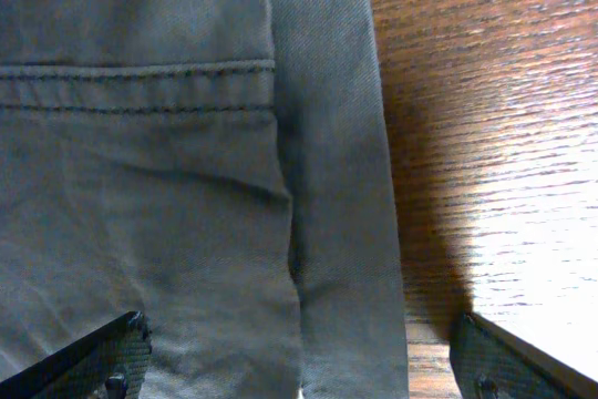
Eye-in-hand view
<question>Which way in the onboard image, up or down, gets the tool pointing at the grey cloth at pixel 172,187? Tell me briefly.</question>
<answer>In the picture, up.</answer>
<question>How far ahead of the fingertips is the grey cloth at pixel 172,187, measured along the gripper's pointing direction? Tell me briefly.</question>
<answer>I'd say 1.6 centimeters.</answer>
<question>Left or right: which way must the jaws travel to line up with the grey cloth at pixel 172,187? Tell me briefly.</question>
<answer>It's left for the grey cloth at pixel 172,187.</answer>
